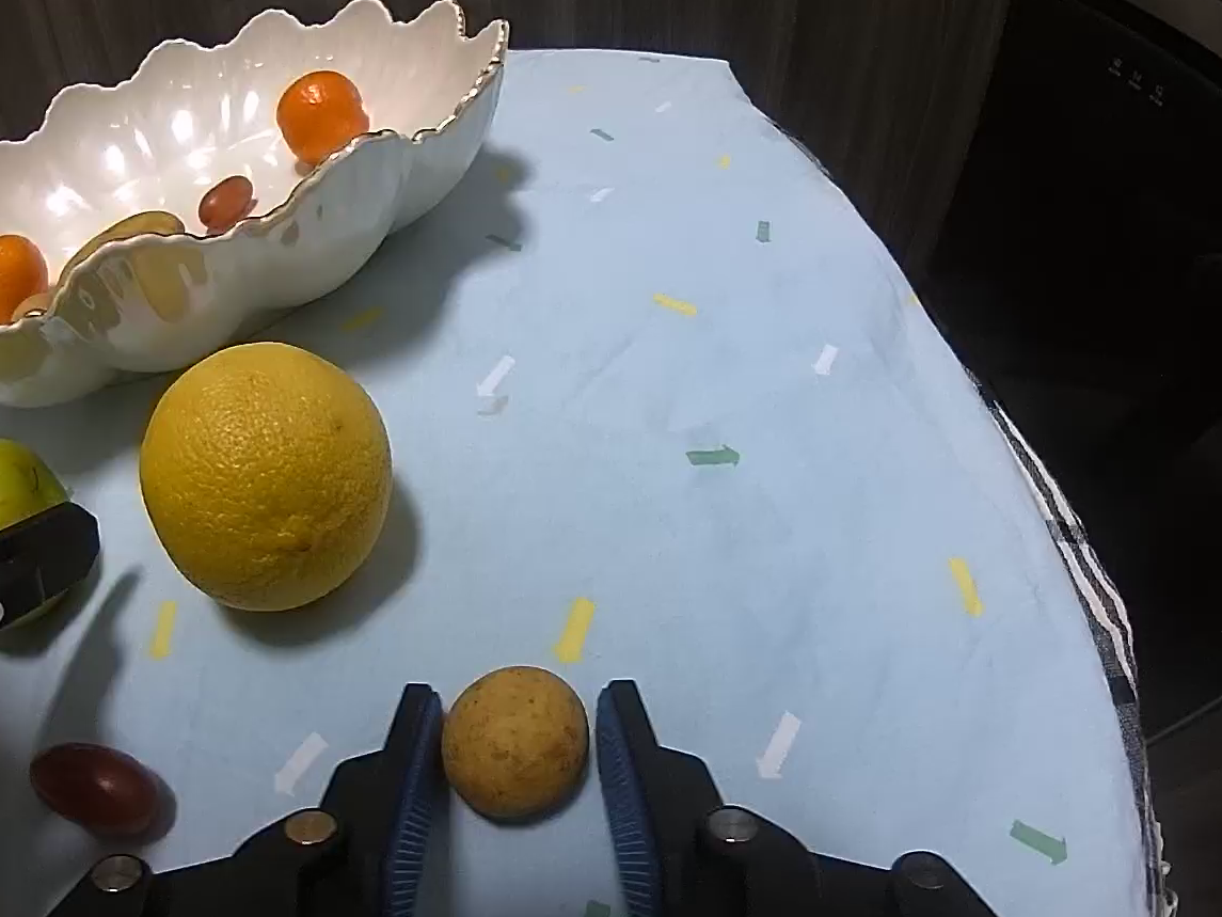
How wide is the small tan round fruit at <517, 736> where the fingers would close on it?
25 millimeters
The white scalloped bowl and the small tan round fruit at <517, 736>: which of them is farther from the lens?
the white scalloped bowl
